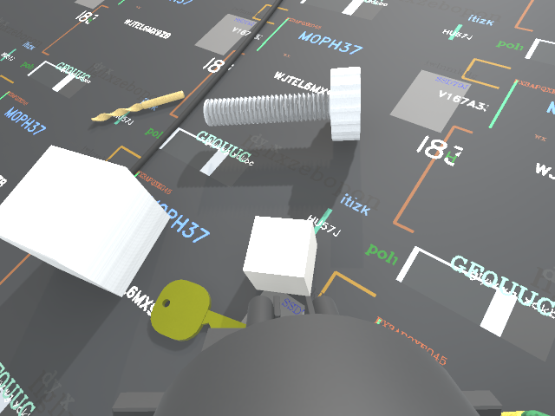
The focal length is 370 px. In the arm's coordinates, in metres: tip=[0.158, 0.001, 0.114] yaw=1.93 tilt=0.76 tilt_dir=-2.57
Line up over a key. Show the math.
Key: pixel (186, 311)
Spot straight below the gripper: (298, 326)
Error right in the image ≈ -0.053 m
Error up in the image ≈ 0.008 m
Image right, in the arm's axes = (cos(yaw), sin(yaw)) = (cos(1.93), sin(1.93)) = (-0.352, 0.936)
Image up, in the arm's axes = (-sin(yaw), cos(yaw)) = (-0.936, -0.352)
Move = error right · image right + error up · image up = -0.053 · (-0.352, 0.936) + 0.008 · (-0.936, -0.352) = (0.011, -0.052) m
Goal = tip + move = (0.158, 0.001) + (0.011, -0.052) = (0.169, -0.051) m
Length of the move = √(0.011² + (-0.052)²) = 0.053 m
Already lined up (within 0.02 m)? 0.053 ≥ 0.02, so no
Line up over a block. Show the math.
Block: pixel (281, 255)
Spot straight below the gripper: (298, 326)
Error right in the image ≈ -0.004 m
Error up in the image ≈ 0.024 m
Image right, in the arm's axes = (cos(yaw), sin(yaw)) = (cos(1.93), sin(1.93)) = (-0.352, 0.936)
Image up, in the arm's axes = (-sin(yaw), cos(yaw)) = (-0.936, -0.352)
Move = error right · image right + error up · image up = -0.004 · (-0.352, 0.936) + 0.024 · (-0.936, -0.352) = (-0.021, -0.012) m
Goal = tip + move = (0.158, 0.001) + (-0.021, -0.012) = (0.137, -0.011) m
Length of the move = √((-0.021)² + (-0.012)²) = 0.024 m
Already lined up (within 0.02 m)? 0.024 ≥ 0.02, so no
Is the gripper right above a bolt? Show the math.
Bolt: pixel (297, 107)
Spot straight below the gripper: (298, 326)
Error right in the image ≈ 0.006 m
Error up in the image ≈ 0.110 m
Image right, in the arm's axes = (cos(yaw), sin(yaw)) = (cos(1.93), sin(1.93)) = (-0.352, 0.936)
Image up, in the arm's axes = (-sin(yaw), cos(yaw)) = (-0.936, -0.352)
Move = error right · image right + error up · image up = 0.006 · (-0.352, 0.936) + 0.110 · (-0.936, -0.352) = (-0.105, -0.033) m
Goal = tip + move = (0.158, 0.001) + (-0.105, -0.033) = (0.053, -0.032) m
Length of the move = √((-0.105)² + (-0.033)²) = 0.110 m
Lined up (within 0.02 m)? 0.110 ≥ 0.02, so no
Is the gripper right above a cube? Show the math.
Cube: pixel (83, 218)
Spot straight below the gripper: (298, 326)
Error right in the image ≈ -0.084 m
Error up in the image ≈ 0.037 m
Image right, in the arm's axes = (cos(yaw), sin(yaw)) = (cos(1.93), sin(1.93)) = (-0.352, 0.936)
Image up, in the arm's axes = (-sin(yaw), cos(yaw)) = (-0.936, -0.352)
Move = error right · image right + error up · image up = -0.084 · (-0.352, 0.936) + 0.037 · (-0.936, -0.352) = (-0.005, -0.092) m
Goal = tip + move = (0.158, 0.001) + (-0.005, -0.092) = (0.153, -0.091) m
Length of the move = √((-0.005)² + (-0.092)²) = 0.092 m
Lined up (within 0.02 m)? 0.092 ≥ 0.02, so no
